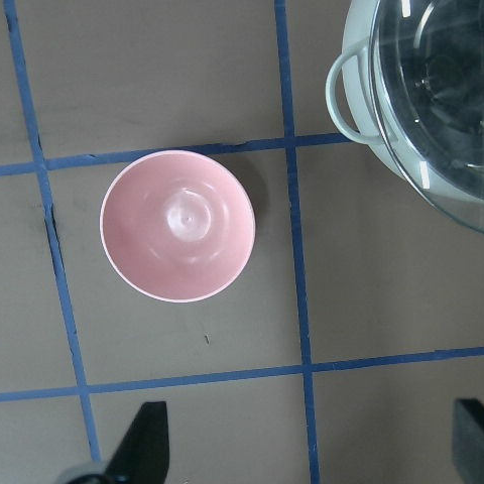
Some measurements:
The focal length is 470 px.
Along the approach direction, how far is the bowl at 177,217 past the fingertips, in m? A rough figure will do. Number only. 0.30
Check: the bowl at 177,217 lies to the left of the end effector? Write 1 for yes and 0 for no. 1
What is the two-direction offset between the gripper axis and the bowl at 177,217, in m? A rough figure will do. left: 0.10; up: 0.05
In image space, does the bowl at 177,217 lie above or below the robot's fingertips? above
